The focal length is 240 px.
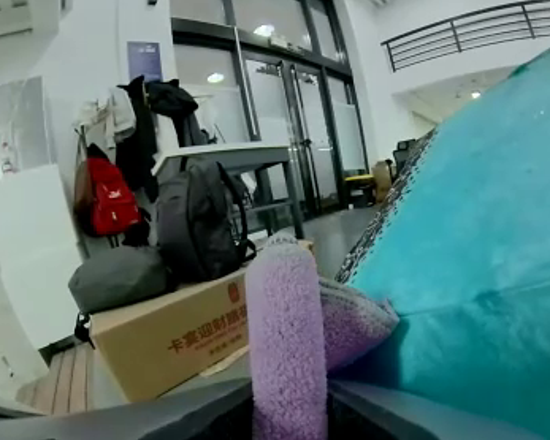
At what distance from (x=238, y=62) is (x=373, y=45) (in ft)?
11.408

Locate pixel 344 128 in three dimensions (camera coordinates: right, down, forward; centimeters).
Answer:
(122.7, -167.0, 416.5)

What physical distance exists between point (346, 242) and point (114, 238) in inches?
72.36

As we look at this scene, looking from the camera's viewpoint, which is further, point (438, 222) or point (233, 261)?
point (233, 261)

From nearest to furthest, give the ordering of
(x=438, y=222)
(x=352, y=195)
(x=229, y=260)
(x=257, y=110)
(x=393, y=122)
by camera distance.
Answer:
(x=438, y=222)
(x=229, y=260)
(x=257, y=110)
(x=352, y=195)
(x=393, y=122)

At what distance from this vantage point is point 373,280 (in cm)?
15.6

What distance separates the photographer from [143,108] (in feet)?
5.232

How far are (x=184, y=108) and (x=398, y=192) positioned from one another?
189.1 cm

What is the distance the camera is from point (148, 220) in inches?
65.26

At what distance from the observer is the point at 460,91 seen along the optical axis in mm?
4275

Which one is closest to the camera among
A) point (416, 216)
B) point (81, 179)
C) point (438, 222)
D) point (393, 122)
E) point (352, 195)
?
point (438, 222)

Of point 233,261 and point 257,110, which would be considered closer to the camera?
point 233,261

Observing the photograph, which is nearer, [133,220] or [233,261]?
[233,261]

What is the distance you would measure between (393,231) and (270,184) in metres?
2.942

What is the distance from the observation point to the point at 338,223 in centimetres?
285.2

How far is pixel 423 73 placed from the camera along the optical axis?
418.6cm

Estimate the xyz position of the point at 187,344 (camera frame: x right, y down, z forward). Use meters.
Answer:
(-0.266, 0.360, 0.631)

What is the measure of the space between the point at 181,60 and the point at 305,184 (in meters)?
2.228

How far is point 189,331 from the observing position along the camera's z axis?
2.096 feet

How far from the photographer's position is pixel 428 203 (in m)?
0.156

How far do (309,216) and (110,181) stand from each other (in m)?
2.661

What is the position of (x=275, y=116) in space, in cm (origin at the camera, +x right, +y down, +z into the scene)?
(-1.2, -142.2, 322.0)

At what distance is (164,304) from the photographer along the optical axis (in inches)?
24.09
